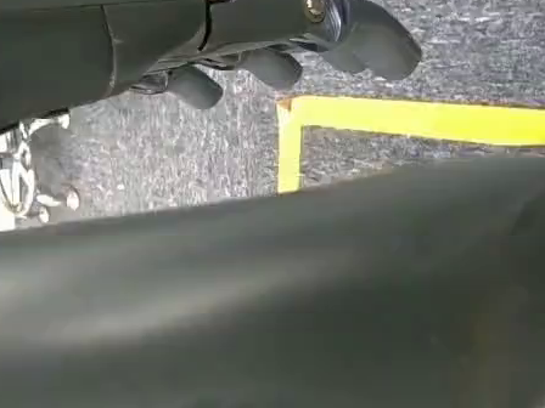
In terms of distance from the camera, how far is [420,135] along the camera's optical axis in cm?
68.1

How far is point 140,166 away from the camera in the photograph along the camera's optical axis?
115.3cm

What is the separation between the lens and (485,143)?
0.623 m

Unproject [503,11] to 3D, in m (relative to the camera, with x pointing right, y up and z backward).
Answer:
(0.261, 0.219, -0.584)

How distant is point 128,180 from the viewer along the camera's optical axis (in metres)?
1.199

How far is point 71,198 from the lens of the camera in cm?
139.4

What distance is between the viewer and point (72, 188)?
4.521ft

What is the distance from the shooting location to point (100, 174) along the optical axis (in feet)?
4.170

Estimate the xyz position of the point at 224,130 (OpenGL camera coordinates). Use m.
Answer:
(-0.087, 0.134, -0.948)

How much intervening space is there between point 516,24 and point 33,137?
1306 millimetres

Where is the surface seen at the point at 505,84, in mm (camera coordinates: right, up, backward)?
(269, 138, -596)

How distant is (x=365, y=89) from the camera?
2.386 ft

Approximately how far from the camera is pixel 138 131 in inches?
44.68
